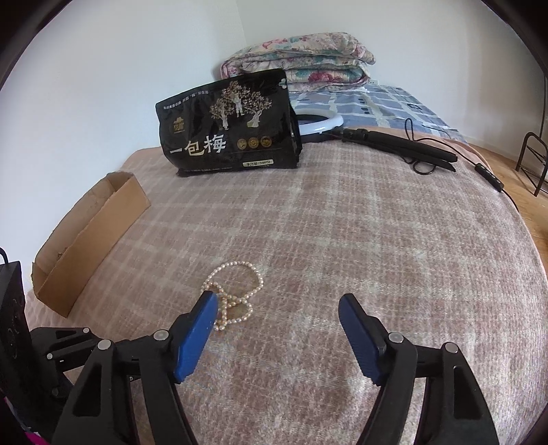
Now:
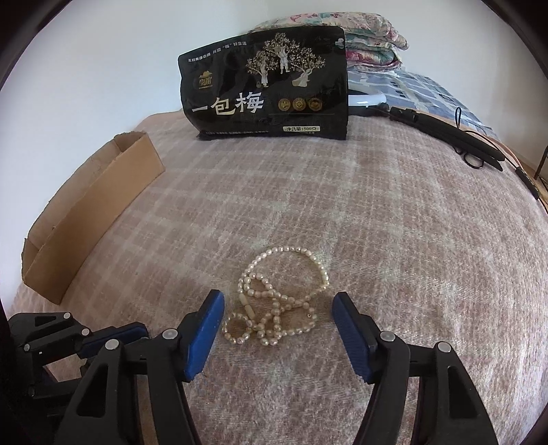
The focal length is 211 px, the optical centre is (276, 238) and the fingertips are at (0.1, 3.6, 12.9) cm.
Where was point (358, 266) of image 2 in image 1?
[287, 272]
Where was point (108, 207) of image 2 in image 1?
[106, 237]
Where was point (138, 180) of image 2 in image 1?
[130, 215]
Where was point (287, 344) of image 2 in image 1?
[232, 329]
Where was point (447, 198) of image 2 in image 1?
[382, 208]
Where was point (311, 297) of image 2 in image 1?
[249, 296]
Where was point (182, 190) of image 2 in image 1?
[164, 222]
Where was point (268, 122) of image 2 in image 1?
[230, 159]
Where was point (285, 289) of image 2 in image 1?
[232, 292]
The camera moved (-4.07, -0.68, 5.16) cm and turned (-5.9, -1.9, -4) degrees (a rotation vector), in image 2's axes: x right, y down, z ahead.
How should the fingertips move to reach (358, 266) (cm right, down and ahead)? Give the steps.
Same point in image 1: (287, 272)
Lens distortion: too large to triangulate
Depth: about 13.2 cm
Right of the camera: about 5.5 cm
Down from the camera: about 1.9 cm
From the fingertips = (right, down, depth) - fingertips = (5.5, 1.9, 13.2) - (0.1, 3.6, 12.9) = (5.4, -1.7, 0.3) cm
Between the fingers? no
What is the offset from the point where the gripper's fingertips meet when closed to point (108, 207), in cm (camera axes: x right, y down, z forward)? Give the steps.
Same point in image 1: (106, 237)
Lens distortion: too large to triangulate
Depth: about 19.6 cm
Right of the camera: about -20.6 cm
Down from the camera: about -3.7 cm
From the fingertips = (right, down, depth) - fingertips = (-20.6, -3.7, 19.6) - (0.1, 3.6, 12.9) = (-20.7, -7.3, 6.7) cm
Between the fingers? no
